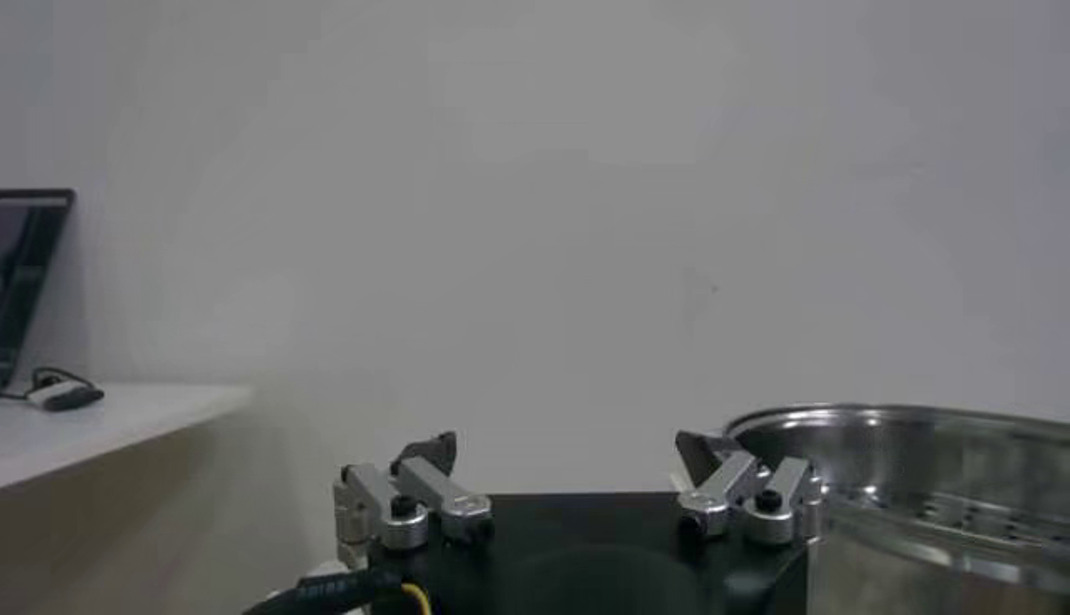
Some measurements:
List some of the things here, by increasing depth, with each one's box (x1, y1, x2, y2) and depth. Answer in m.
1. metal steamer pot: [726, 404, 1070, 615]; 0.425 m
2. computer mouse: [27, 379, 104, 411]; 0.522 m
3. black monitor: [0, 189, 75, 388]; 0.663 m

